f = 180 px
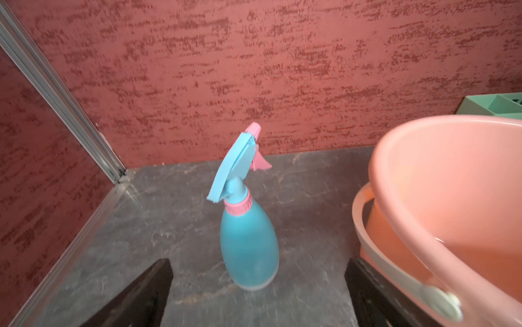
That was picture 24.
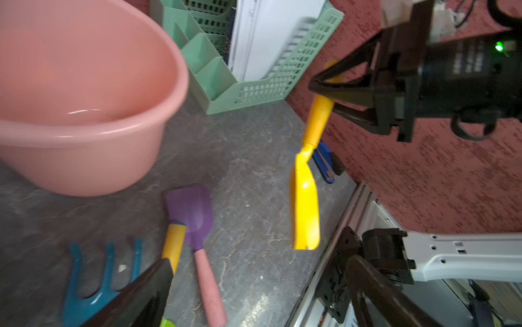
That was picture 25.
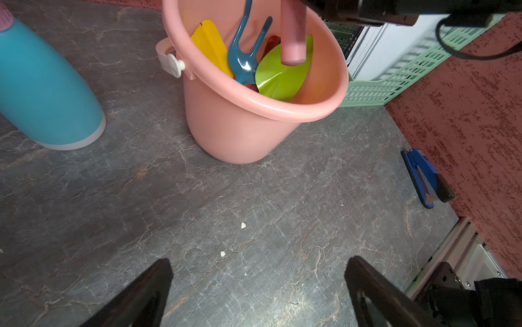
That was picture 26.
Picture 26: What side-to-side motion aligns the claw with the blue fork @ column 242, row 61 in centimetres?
2.5 cm left
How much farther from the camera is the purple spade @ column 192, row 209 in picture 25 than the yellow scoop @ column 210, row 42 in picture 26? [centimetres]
6.1 cm
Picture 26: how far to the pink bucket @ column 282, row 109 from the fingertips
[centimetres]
Around 11.7 cm
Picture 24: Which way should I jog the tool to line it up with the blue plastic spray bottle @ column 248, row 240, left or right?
Left
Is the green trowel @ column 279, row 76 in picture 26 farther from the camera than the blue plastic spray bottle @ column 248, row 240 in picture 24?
Yes
